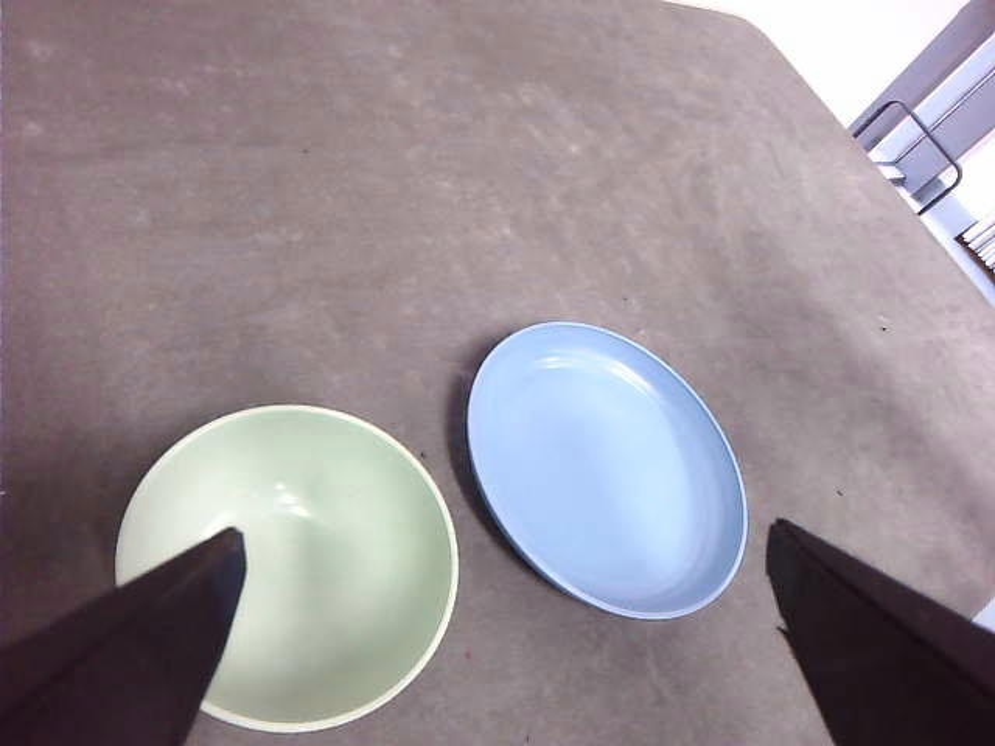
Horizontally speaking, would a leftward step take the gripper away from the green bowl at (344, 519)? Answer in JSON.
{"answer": false}
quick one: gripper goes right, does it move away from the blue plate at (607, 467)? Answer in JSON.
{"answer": false}
